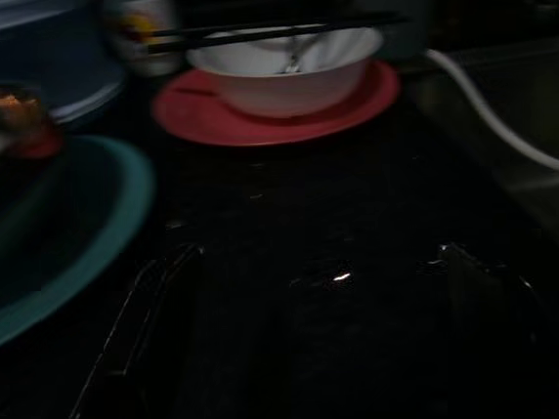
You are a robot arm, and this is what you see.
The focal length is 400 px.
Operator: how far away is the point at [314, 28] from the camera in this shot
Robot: 360 mm
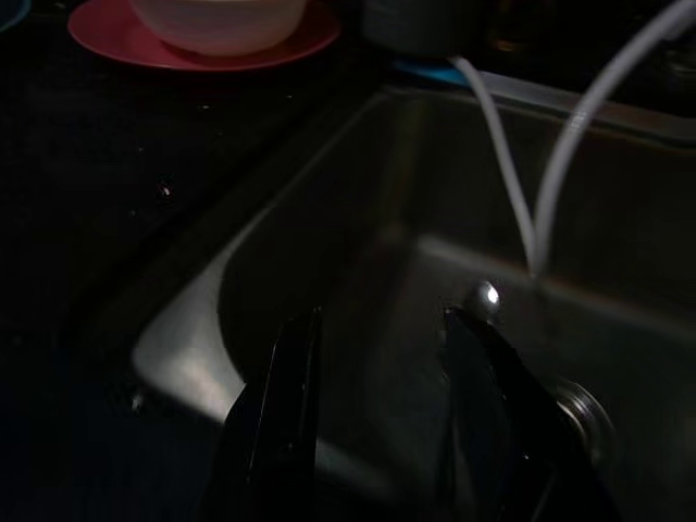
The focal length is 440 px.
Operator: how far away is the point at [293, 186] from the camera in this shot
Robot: 308 mm
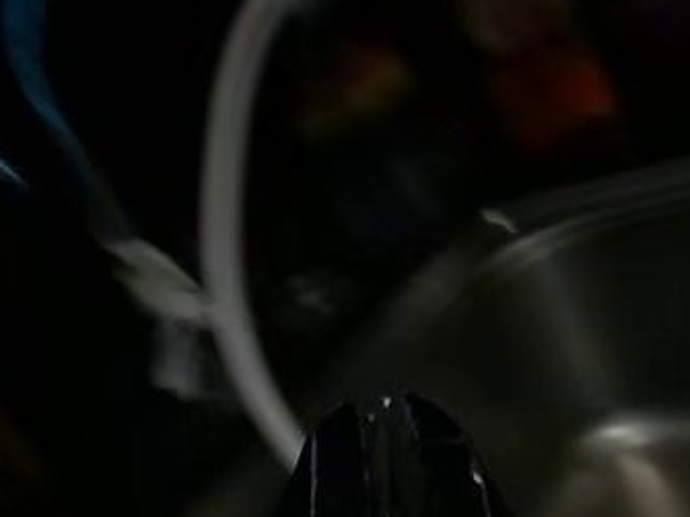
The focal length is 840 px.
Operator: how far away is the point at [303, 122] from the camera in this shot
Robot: 667 mm
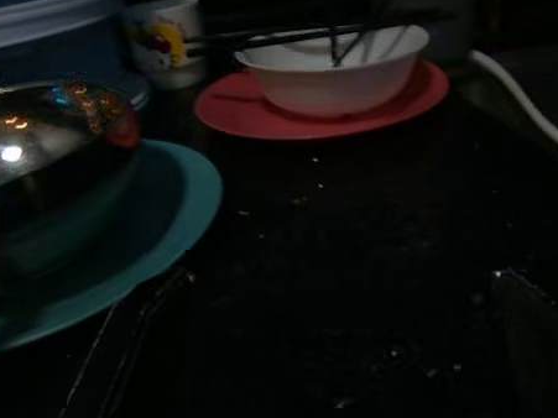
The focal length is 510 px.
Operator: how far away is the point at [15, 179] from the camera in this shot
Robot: 214 mm
